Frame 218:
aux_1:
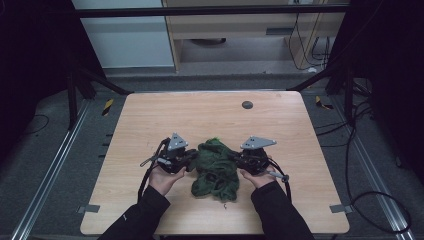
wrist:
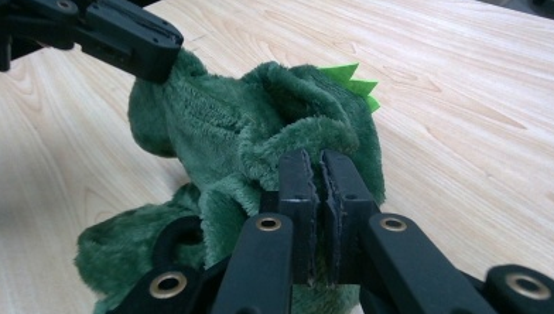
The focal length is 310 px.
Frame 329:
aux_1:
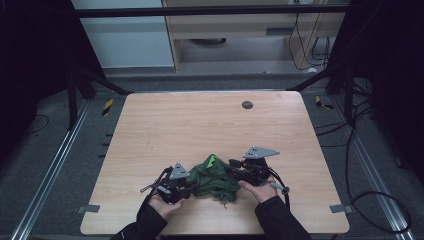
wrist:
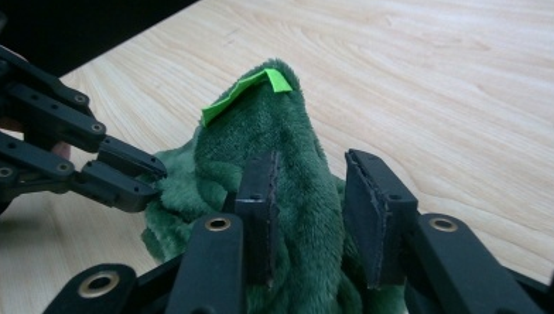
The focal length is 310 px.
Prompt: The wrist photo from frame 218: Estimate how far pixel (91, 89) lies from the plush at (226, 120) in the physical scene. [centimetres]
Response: 27.9 centimeters

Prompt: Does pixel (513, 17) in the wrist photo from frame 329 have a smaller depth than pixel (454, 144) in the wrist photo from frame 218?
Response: No

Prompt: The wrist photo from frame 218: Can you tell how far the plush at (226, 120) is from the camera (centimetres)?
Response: 13.0 centimeters

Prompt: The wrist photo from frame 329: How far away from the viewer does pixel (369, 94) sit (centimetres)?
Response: 25.7 centimeters

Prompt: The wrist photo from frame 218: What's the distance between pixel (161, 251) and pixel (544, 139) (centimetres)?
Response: 28.2 centimeters

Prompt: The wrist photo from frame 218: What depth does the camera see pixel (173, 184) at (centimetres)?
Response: 23.9 centimeters

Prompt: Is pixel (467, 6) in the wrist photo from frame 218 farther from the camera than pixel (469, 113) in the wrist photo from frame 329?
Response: Yes

